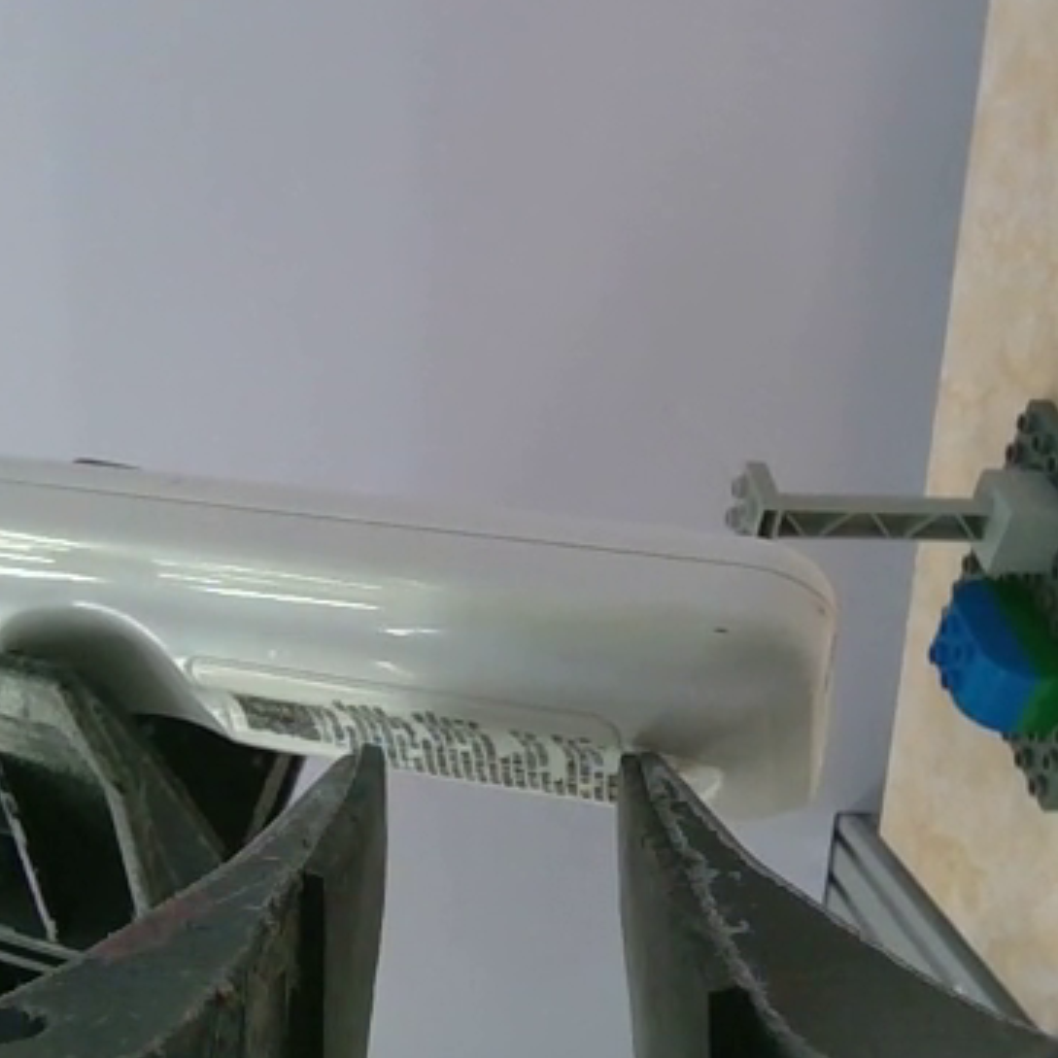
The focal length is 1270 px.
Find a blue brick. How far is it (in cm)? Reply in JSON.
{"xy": [998, 657], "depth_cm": 51.7}
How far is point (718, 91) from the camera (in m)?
0.656
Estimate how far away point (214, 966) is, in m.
0.083
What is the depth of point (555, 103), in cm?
64.9
